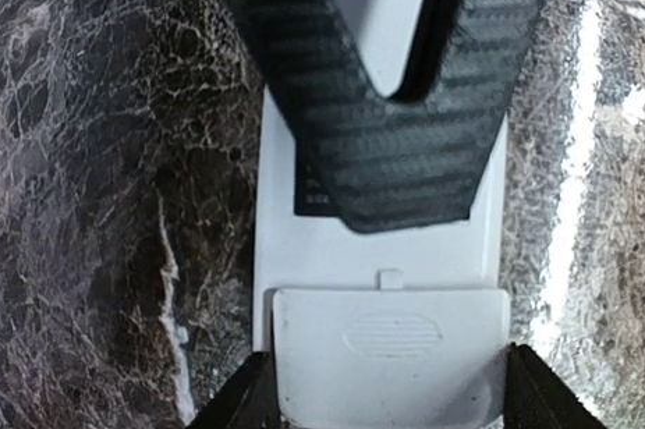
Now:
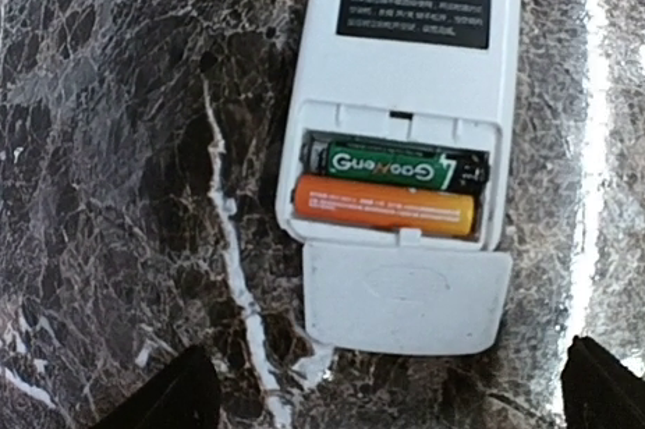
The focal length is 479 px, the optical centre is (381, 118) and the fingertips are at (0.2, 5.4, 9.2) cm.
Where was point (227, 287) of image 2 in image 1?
[176, 409]
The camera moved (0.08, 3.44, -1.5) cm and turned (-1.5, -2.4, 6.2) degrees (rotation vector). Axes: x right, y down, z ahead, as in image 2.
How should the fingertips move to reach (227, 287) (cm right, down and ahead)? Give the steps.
In image 1: (176, 409)
Lens distortion: too large to triangulate
Depth ~ 12.6 cm
Right of the camera ~ -4.4 cm
Down from the camera ~ 4.8 cm
From the fingertips = (right, down, depth) - fingertips = (-4.4, 4.8, 12.6) - (0.2, 5.4, 9.2) = (-4.6, -0.6, 3.4) cm
Between the fingers? no
